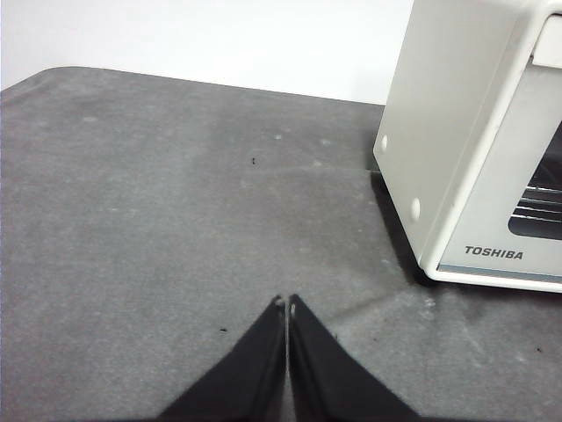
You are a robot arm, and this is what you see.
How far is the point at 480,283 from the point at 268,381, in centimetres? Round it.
25

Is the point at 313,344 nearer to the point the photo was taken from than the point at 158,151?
yes

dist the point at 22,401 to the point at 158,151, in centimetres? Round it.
29

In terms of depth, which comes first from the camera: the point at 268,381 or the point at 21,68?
point at 268,381

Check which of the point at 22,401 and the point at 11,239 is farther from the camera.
point at 11,239

